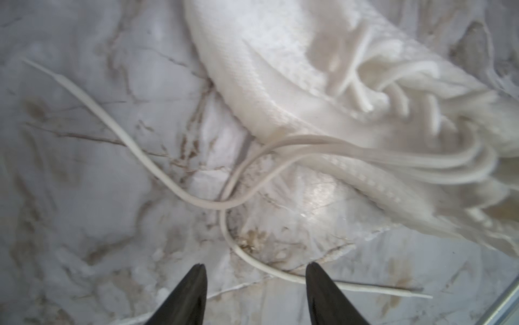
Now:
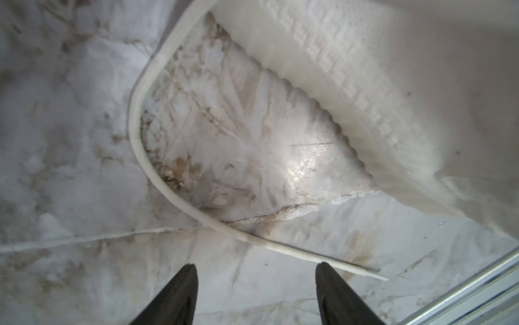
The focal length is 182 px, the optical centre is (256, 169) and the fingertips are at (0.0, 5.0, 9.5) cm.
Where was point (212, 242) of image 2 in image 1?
[279, 288]
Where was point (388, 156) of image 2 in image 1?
[398, 208]
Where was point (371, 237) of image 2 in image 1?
[406, 261]
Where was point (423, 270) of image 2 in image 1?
[464, 282]
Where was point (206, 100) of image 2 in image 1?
[264, 189]
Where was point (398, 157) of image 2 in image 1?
[404, 208]
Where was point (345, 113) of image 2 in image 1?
[361, 185]
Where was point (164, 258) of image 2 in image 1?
[243, 309]
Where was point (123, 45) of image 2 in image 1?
[214, 171]
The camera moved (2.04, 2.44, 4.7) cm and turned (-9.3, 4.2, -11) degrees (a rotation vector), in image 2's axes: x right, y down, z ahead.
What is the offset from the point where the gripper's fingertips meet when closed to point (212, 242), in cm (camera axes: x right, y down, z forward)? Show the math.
In image 1: (279, 288)
Lens distortion: small
Without the rotation = (279, 288) rotated by (9.3, -4.2, 11) degrees = (246, 250)
Parallax in x = 246 - 212 = 34 px
Pixels from centre = 246 - 256 = -10 px
Depth = (focal length · move right - pixels from centre · move ahead) / parallax = (182 · 2.04 - (-10) · 4.7) / 34 = (371.28 - (-47)) / 34 = 418.28 / 34 = 12.3 cm
Right of the camera ≈ -2.9 cm
Down from the camera ≈ 4.6 cm
From the fingertips = (right, down, depth) - fingertips = (-2.9, 4.6, 12.3) - (0.0, 5.0, 9.5) = (-2.9, -0.4, 2.8) cm
Between the fingers? no
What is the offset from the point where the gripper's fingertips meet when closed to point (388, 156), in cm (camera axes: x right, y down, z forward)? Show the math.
In image 1: (398, 208)
Lens distortion: small, but non-square pixels can throw off triangulation
Estimated depth ≈ 7.9 cm
Right of the camera = (x - centre x) · depth / focal length = (388 - 256) · 7.9 / 182 = 5.7 cm
Down from the camera = (y - centre y) · depth / focal length = (156 - 169) · 7.9 / 182 = -0.6 cm
From the fingertips = (right, down, depth) - fingertips = (5.7, -0.6, 7.9) - (0.0, 5.0, 9.5) = (5.7, -5.6, -1.6) cm
Between the fingers? no
